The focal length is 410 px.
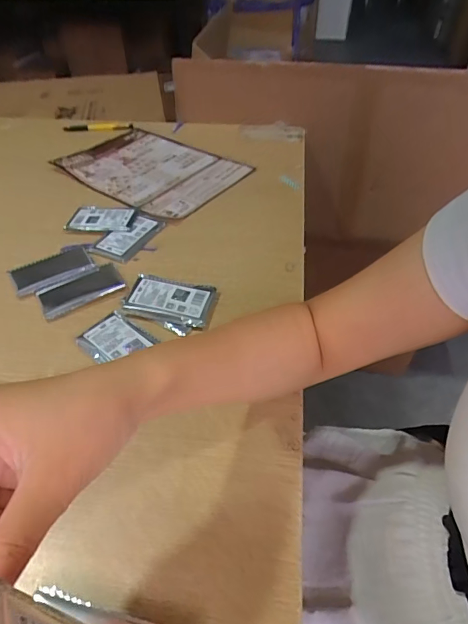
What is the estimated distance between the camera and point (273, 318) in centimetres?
33.2

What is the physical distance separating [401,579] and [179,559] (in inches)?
7.35

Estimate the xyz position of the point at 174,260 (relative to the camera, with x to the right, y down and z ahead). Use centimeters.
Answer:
(-7.6, -6.7, 53.0)

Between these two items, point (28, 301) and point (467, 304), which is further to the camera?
point (28, 301)

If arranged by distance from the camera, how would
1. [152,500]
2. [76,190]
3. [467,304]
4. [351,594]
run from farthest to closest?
[76,190]
[351,594]
[152,500]
[467,304]

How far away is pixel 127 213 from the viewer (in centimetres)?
59.1

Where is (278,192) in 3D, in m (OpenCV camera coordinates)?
(0.070, -0.186, 0.642)

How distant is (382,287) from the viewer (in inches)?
11.86

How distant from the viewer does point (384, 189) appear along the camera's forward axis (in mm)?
876

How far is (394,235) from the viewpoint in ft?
3.107

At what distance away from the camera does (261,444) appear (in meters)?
0.357

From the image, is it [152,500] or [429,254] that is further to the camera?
[152,500]

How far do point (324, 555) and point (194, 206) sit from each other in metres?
0.486

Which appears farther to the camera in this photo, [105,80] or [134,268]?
[105,80]

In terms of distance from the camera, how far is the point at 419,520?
36.2 centimetres

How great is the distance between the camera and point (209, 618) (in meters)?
0.272

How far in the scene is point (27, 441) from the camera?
0.171m

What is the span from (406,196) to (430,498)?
695mm

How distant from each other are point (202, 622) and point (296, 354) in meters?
0.191

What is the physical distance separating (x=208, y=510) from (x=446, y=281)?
0.781ft

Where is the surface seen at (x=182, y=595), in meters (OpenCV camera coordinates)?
(-0.036, 0.194, 0.282)

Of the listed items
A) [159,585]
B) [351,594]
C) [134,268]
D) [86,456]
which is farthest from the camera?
[134,268]

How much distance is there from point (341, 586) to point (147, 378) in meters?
0.323
